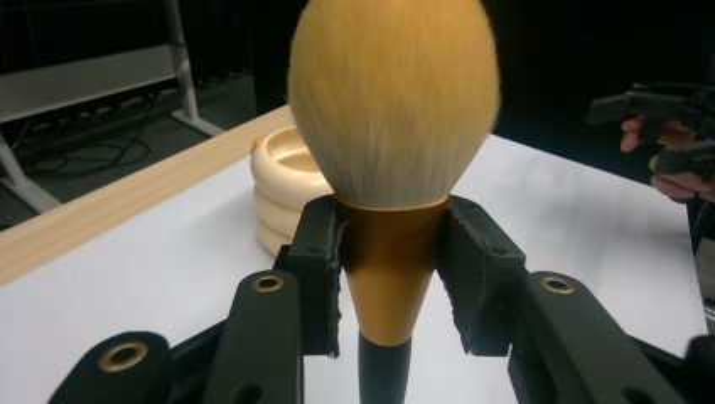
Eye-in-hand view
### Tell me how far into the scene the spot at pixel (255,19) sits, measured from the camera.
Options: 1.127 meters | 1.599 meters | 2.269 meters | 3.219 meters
1.599 meters

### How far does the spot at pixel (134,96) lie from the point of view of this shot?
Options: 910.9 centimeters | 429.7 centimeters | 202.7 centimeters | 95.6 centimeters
202.7 centimeters

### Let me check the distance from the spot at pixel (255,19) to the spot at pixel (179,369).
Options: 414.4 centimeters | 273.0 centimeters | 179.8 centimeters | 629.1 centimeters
179.8 centimeters

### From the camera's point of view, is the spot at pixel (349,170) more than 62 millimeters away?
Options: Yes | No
Yes

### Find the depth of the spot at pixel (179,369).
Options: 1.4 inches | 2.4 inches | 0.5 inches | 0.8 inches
2.4 inches

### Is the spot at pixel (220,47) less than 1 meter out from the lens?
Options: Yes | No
No

